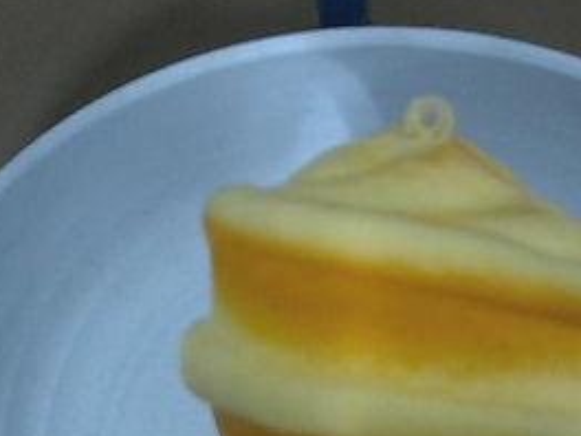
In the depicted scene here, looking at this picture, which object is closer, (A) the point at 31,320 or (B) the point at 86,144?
(B) the point at 86,144

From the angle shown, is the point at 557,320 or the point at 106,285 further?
the point at 106,285

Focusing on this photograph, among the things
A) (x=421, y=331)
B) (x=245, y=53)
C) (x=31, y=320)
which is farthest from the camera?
(x=31, y=320)

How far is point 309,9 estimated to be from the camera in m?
0.192

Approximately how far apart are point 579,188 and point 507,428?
7.6cm

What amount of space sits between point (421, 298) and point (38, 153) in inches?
3.27

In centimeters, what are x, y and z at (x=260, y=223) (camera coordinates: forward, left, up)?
(12.7, 0.4, -0.1)

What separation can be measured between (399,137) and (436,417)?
44mm

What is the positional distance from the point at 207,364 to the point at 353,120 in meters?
0.068

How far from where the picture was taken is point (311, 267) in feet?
0.406

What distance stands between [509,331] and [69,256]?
0.335 feet

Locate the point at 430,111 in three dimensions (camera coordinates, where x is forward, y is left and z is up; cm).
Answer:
(17.9, -2.4, 1.9)

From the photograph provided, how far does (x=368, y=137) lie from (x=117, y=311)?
81 millimetres

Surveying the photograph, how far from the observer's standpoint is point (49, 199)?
187 millimetres

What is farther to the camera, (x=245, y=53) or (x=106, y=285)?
(x=106, y=285)

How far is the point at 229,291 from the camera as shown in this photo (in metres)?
0.132

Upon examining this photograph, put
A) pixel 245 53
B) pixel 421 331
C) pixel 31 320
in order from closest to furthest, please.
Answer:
pixel 421 331 → pixel 245 53 → pixel 31 320

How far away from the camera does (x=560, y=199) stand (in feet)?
0.625

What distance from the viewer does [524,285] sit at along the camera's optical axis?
0.125m

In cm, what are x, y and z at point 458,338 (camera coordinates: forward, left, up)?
(12.4, -2.0, -1.5)

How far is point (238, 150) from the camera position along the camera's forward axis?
0.625ft

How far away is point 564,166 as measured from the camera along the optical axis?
185 mm

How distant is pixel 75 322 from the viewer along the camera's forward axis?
0.687ft
